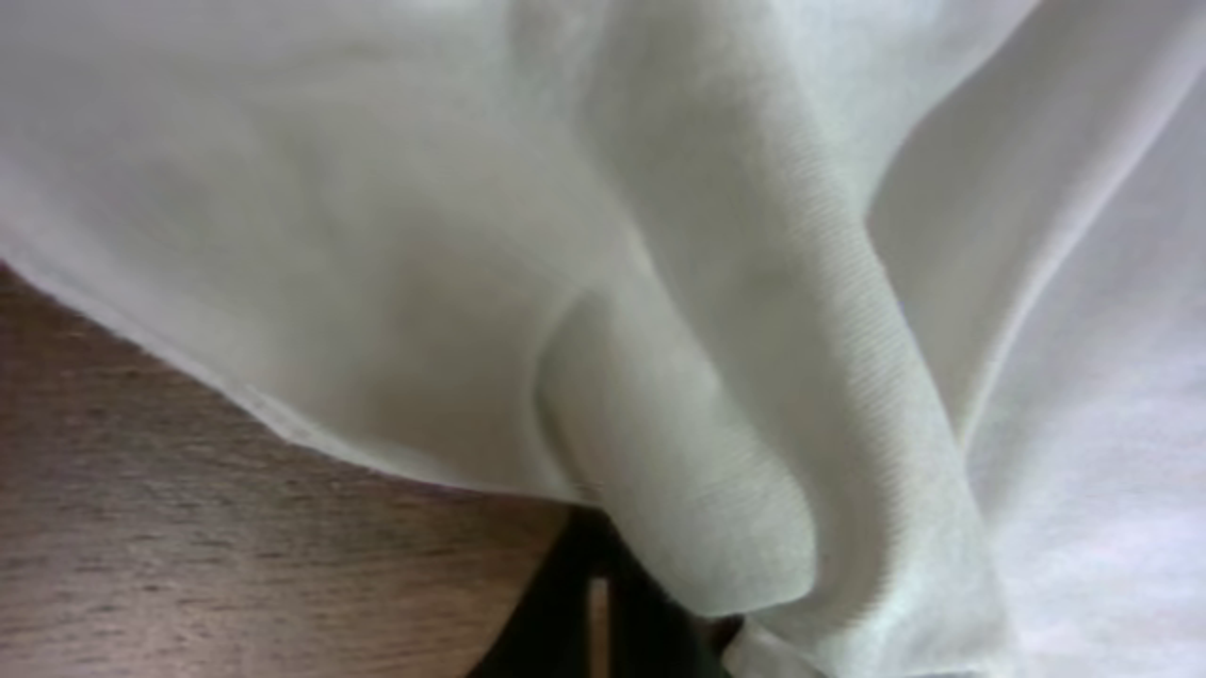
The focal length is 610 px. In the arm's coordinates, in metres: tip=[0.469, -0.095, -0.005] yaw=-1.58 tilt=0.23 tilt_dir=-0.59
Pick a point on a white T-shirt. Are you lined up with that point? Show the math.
White T-shirt: at (718, 266)
Going straight down, the gripper lands at: (598, 549)
Error right in the image ≈ 0.016 m
Error up in the image ≈ 0.045 m
Image right, in the arm's axes = (cos(yaw), sin(yaw)) = (cos(-1.58), sin(-1.58)) = (-0.009, -1.000)
Image up, in the arm's axes = (-sin(yaw), cos(yaw)) = (1.000, -0.009)
Move = error right × image right + error up × image up = 0.016 × (-0.009, -1.000) + 0.045 × (1.000, -0.009) = (0.045, -0.016) m
New position = tip + move = (0.469, -0.095) + (0.045, -0.016) = (0.514, -0.111) m
Length of the move = √(0.045² + (-0.016)²) = 0.048 m
Lined up (within 0.02 m)? 0.048 ≥ 0.02, so no
